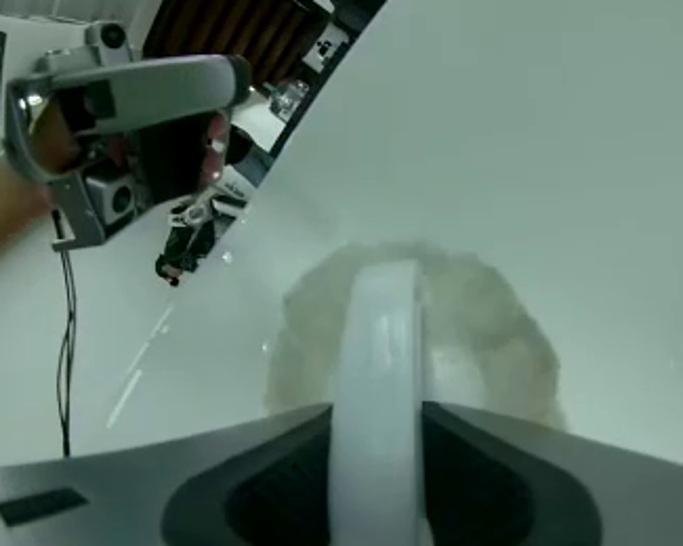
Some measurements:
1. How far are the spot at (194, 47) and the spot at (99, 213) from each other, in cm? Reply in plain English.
The direct distance between the spot at (194, 47) and the spot at (99, 213) works out to 397.3 cm.
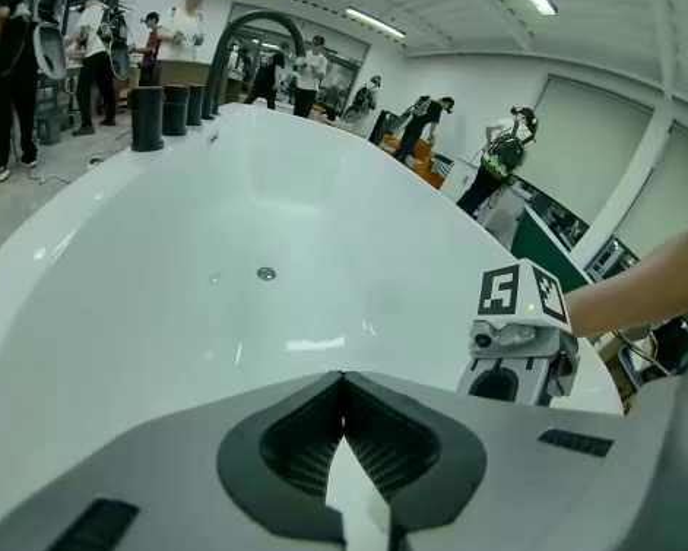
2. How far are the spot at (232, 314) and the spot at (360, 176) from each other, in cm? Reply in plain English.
The direct distance between the spot at (232, 314) and the spot at (360, 176) works out to 83.0 cm.
